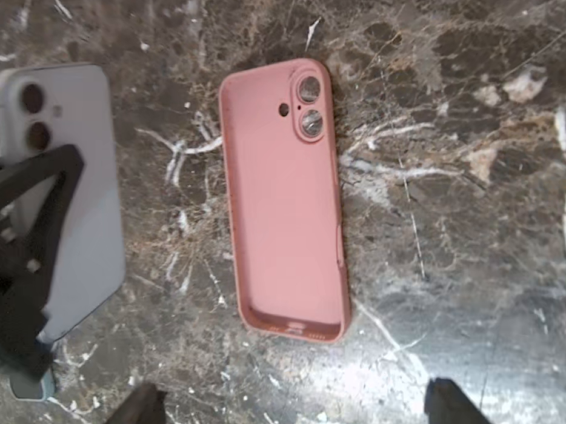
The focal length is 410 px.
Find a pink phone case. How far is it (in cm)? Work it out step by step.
Pixel: (281, 163)
Edge pixels: (272, 65), (296, 337)
Size in pixels = sqrt((296 - 272)^2 + (337 - 65)^2) = 273 px
True size ≈ 15.3 cm
Depth = focal length * true size / size in pixels = 410 * 15.3 / 273 = 23.0 cm
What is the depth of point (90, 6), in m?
0.319
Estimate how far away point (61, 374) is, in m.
0.392
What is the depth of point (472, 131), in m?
0.191
